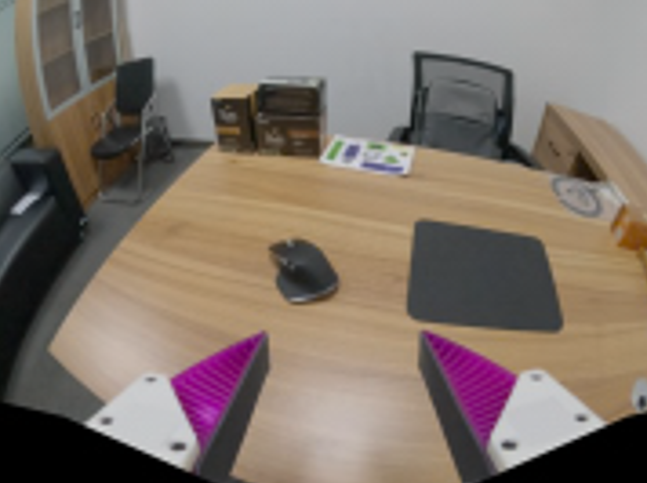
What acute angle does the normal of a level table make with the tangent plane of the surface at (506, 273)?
90°
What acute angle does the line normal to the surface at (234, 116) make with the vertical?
89°
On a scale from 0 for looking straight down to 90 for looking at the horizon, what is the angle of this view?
45°
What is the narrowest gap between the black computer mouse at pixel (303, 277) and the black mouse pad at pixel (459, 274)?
99 mm
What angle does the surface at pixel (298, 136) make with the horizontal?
90°
